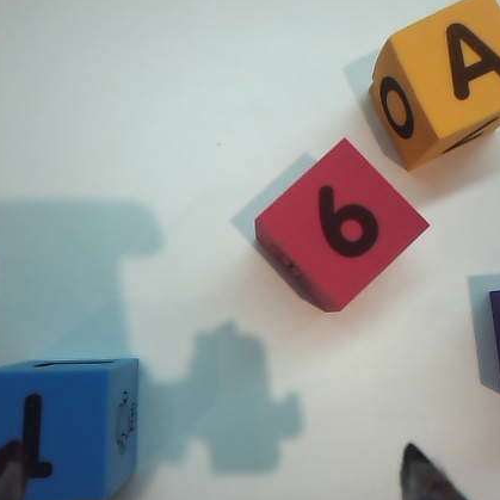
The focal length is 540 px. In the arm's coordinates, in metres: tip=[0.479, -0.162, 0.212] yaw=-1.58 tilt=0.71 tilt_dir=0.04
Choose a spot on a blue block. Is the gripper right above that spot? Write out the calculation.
Blue block: at (57, 426)
Going straight down, the gripper lands at: (254, 395)
Error right in the image ≈ -0.071 m
Error up in the image ≈ -0.010 m
Image right, in the arm's axes = (cos(yaw), sin(yaw)) = (cos(-1.58), sin(-1.58)) = (-0.009, -1.000)
Image up, in the arm's axes = (-sin(yaw), cos(yaw)) = (1.000, -0.009)
Move = error right × image right + error up × image up = -0.071 × (-0.009, -1.000) + (-0.010) × (1.000, -0.009) = (-0.009, 0.071) m
Goal = tip + move = (0.479, -0.162) + (-0.009, 0.071) = (0.470, -0.091) m
Distance to move = √((-0.009)² + 0.071²) = 0.072 m
Lined up (within 0.02 m)? 0.072 ≥ 0.02, so no
